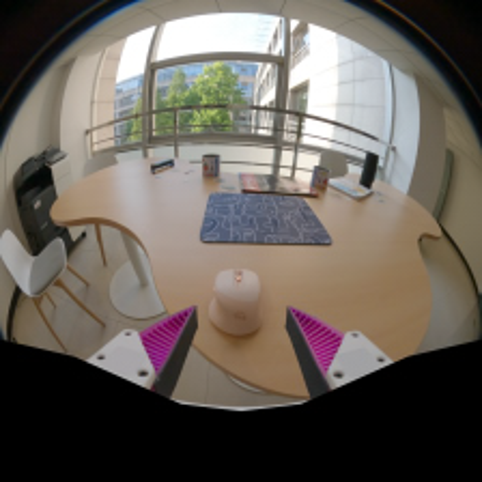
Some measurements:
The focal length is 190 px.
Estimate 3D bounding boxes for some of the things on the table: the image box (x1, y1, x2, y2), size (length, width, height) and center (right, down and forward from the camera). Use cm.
pink computer mouse: [209, 269, 260, 336], [8.7, 6.5, 4.0], [-0.9, 8.3, 24.7] cm

